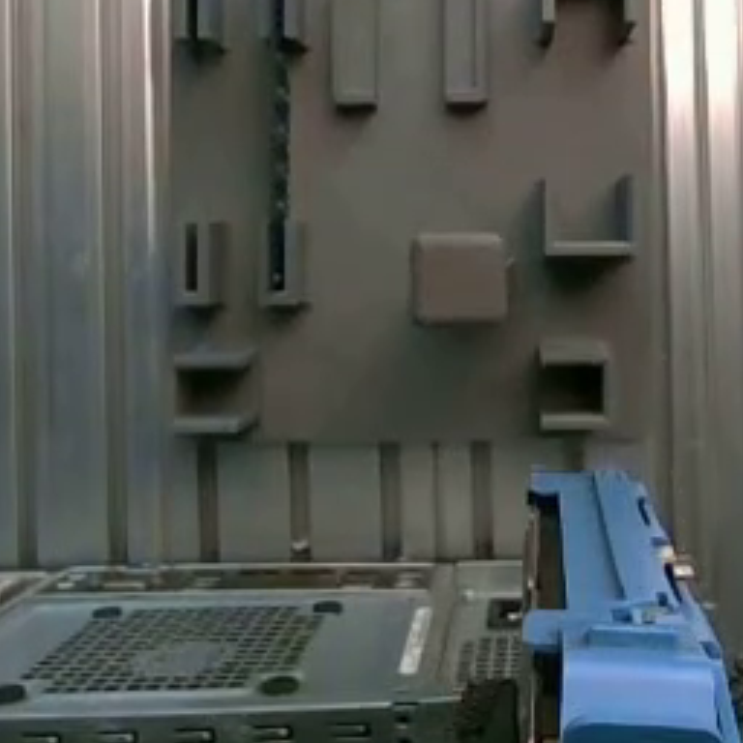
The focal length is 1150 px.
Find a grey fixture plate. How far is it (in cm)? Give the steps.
Position in the image: (407, 195)
Edges: (166, 203), (657, 203)
Size in the image = 657 - 166 = 491 px
Physical size ≈ 21.0 cm
Depth = focal length × physical size / size in the image = 1150 × 21.0 / 491 = 49.2 cm
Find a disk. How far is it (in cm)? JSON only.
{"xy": [619, 689], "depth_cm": 12.3}
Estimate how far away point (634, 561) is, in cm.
18.1
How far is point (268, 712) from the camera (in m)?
0.326
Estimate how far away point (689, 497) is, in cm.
50.0
